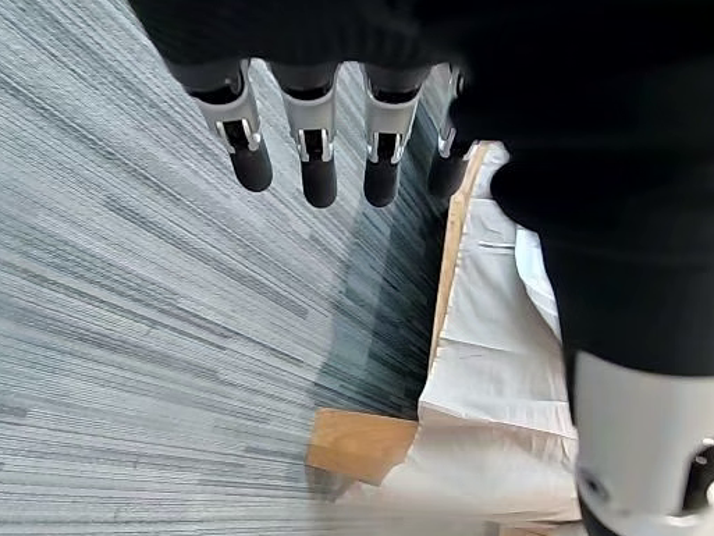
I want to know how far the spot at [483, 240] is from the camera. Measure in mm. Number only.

800

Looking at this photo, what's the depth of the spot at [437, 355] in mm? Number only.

763

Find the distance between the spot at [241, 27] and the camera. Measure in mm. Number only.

74

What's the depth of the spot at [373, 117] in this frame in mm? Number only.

148

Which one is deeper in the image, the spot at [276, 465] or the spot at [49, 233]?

spot at [276, 465]

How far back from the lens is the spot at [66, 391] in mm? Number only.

504

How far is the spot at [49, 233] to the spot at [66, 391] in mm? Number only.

186

